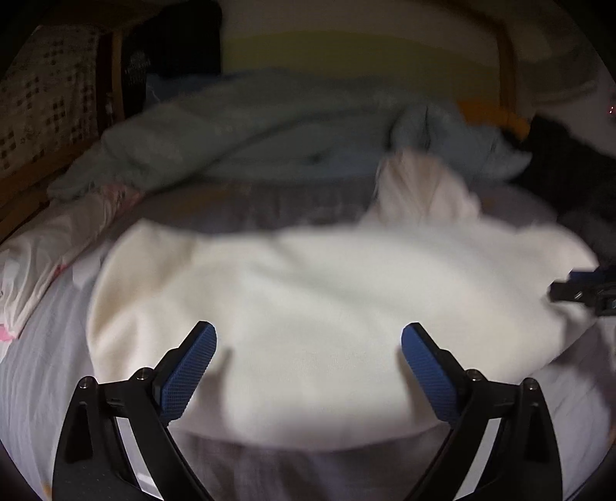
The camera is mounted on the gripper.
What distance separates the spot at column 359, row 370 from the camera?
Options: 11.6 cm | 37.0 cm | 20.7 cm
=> 11.6 cm
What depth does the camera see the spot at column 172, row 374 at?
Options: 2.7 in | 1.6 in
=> 2.7 in
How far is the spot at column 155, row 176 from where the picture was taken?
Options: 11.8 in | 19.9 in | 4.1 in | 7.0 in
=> 19.9 in
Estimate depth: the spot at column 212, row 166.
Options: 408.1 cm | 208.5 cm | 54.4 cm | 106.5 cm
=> 54.4 cm
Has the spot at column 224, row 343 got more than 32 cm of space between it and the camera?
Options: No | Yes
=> No
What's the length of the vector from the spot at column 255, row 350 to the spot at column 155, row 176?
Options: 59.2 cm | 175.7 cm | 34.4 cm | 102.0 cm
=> 59.2 cm
